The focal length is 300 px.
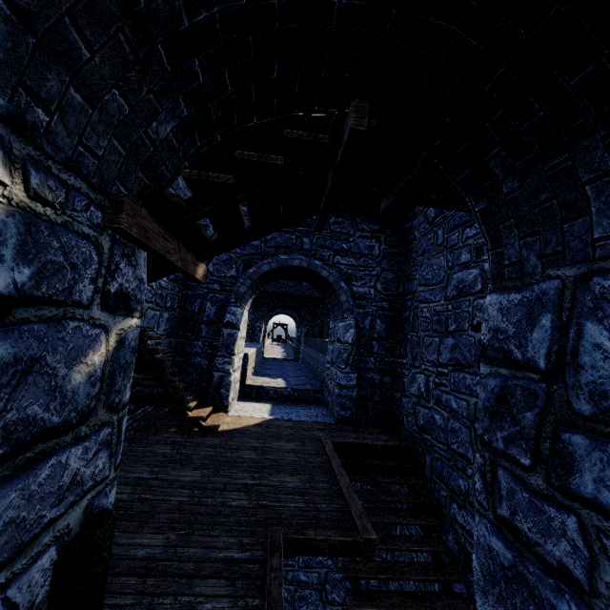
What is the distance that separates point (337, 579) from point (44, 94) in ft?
34.4

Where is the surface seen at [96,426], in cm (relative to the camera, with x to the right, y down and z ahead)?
(-129, 75, 189)

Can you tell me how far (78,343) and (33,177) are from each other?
32.8 inches

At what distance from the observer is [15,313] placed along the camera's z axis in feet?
4.03

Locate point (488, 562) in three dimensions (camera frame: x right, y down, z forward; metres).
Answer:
(1.36, 1.91, 2.26)

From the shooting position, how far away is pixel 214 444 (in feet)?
19.1

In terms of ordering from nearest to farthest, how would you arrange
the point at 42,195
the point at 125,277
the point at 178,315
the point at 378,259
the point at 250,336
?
the point at 42,195
the point at 125,277
the point at 178,315
the point at 378,259
the point at 250,336

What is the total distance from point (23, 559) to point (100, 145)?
2.03 meters

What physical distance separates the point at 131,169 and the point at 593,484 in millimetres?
3166

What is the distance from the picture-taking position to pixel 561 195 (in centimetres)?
188

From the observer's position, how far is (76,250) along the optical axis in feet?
5.07

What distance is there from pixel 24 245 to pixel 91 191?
0.53 metres

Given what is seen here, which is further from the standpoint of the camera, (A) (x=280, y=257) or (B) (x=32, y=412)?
(A) (x=280, y=257)

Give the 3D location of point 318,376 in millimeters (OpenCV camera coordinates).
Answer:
(541, 2817, 11938)

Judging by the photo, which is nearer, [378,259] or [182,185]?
[182,185]

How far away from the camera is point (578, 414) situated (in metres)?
1.72

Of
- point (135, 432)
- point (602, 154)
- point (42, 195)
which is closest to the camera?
point (42, 195)

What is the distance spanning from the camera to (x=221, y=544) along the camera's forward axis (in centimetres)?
316

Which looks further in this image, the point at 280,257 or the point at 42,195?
the point at 280,257

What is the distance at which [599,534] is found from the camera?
5.08 feet

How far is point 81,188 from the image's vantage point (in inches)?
60.4

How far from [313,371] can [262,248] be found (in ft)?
23.8

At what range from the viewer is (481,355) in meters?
2.61
